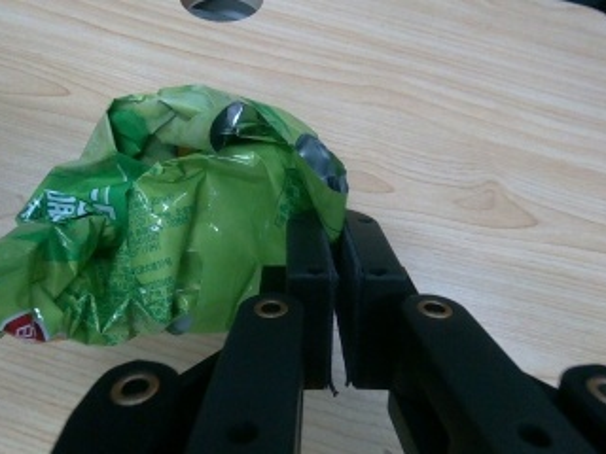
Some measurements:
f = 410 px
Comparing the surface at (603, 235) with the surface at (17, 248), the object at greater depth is the surface at (603, 235).
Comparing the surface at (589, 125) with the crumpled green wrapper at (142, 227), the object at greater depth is the surface at (589, 125).
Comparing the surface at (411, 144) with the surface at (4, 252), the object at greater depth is the surface at (411, 144).
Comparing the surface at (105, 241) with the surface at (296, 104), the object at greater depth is the surface at (296, 104).
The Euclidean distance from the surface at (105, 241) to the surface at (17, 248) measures 0.7 inches.
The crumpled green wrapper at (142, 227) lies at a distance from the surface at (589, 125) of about 9.5 inches.
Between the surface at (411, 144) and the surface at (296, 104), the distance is 2.4 inches.
